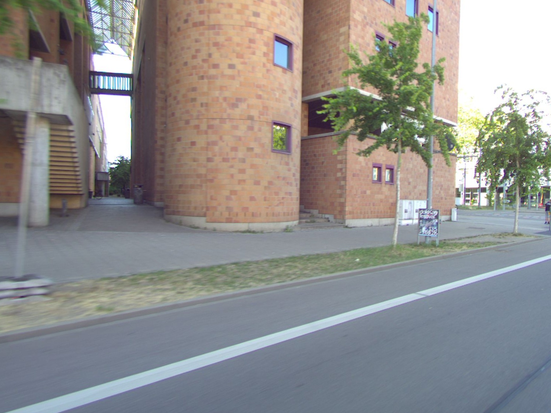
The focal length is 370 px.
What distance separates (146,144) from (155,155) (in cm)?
506

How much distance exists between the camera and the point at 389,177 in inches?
800

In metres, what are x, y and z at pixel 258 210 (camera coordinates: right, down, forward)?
(-0.63, 0.14, 14.33)

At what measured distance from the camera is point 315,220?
17.8 m

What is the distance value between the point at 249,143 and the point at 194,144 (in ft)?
6.94

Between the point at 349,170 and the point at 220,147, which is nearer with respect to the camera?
the point at 220,147

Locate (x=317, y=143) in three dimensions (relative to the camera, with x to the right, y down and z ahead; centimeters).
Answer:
(217, -313, 1898)

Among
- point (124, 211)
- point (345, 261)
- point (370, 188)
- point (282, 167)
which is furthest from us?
point (370, 188)

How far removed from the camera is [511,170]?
17.1 meters

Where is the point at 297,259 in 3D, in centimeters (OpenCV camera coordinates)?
(53, 124, 891)

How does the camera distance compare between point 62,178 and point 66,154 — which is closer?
point 66,154

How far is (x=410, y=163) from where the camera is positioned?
21328 mm

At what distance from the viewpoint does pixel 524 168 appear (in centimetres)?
1604

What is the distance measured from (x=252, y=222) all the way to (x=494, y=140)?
1149 centimetres

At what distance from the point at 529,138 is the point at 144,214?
1767 cm

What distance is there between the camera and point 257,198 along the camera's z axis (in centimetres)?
1430

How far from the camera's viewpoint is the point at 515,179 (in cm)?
1644

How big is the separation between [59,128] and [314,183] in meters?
11.4

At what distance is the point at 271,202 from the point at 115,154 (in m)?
67.8

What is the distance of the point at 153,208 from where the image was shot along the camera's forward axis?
18.9m

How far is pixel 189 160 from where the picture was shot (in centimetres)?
1429

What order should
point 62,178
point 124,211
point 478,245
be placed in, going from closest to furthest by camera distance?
point 478,245, point 62,178, point 124,211

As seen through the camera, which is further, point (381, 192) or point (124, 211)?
point (381, 192)
